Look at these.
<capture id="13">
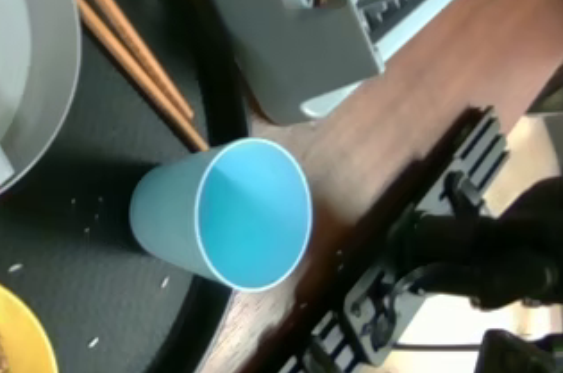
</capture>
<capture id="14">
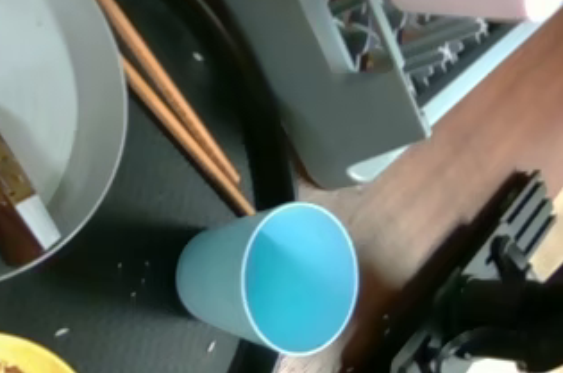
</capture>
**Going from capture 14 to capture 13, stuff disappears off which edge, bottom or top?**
top

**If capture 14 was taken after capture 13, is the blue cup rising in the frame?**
no

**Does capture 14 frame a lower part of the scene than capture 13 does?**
no

